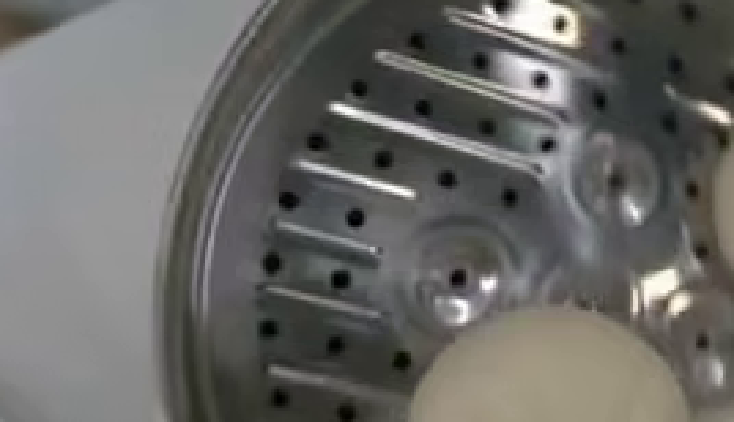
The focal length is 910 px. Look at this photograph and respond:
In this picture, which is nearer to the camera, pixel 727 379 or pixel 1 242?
pixel 727 379

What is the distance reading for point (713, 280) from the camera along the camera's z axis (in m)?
0.343

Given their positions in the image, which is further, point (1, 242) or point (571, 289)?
point (1, 242)

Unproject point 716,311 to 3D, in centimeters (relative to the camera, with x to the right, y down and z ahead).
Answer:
(13.9, 3.9, 34.2)

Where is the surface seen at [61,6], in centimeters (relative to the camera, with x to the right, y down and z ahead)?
(-31.5, -21.2, 102.9)

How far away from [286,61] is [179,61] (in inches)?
6.65

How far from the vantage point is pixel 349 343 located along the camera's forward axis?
33.1 centimetres

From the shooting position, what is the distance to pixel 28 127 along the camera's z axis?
0.478 metres

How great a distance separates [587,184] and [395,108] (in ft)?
0.257

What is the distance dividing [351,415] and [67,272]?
0.204 metres

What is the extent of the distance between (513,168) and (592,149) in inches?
1.29

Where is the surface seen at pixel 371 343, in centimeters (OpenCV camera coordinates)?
(0.2, 4.9, 33.2)

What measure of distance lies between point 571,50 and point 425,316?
11.6cm

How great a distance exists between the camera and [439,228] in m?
0.336

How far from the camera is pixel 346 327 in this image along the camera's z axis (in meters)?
0.331

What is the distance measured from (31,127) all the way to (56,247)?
0.198 ft

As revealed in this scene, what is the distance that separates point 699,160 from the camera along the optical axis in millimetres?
347

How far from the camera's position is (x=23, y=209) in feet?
1.557

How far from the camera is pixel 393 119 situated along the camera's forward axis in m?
0.338

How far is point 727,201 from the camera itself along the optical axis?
0.328 m
